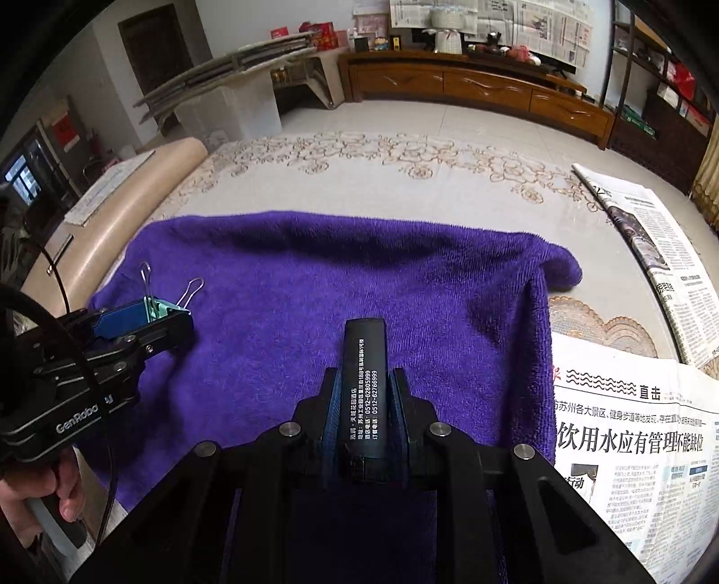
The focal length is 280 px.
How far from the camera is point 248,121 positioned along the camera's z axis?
107.7 centimetres

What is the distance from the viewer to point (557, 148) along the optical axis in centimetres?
105.6

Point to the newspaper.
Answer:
[630,431]

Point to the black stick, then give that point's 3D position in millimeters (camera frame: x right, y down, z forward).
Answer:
[364,381], at (0, 32, 115)

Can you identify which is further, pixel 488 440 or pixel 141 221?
pixel 141 221

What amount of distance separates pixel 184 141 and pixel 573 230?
0.549m

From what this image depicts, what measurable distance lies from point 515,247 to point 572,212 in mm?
146

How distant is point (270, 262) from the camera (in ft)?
0.622

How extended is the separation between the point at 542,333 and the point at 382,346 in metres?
0.076

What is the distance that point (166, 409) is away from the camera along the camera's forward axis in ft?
0.458

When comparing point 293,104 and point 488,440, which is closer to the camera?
point 488,440

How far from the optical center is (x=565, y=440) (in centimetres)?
11.0

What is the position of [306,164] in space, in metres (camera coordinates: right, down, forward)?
(-0.066, -0.160, 0.278)

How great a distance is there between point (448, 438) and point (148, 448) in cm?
18.7

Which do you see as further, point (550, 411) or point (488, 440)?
point (488, 440)

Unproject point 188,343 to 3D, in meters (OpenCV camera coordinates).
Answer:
(-0.123, 0.025, 0.164)

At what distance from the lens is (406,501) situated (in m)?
0.105

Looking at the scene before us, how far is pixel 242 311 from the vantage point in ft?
0.565

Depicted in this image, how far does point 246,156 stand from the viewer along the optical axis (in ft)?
1.058
